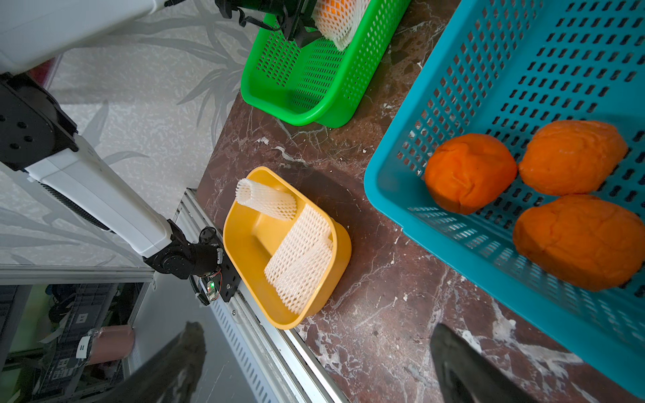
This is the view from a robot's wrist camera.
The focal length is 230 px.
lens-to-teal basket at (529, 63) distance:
245 millimeters
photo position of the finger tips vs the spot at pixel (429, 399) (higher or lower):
Higher
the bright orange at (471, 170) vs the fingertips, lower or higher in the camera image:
Higher
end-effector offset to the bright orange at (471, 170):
Right: 136 millimeters; up: 23 millimeters; forward: 129 millimeters
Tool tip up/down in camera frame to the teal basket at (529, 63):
Up
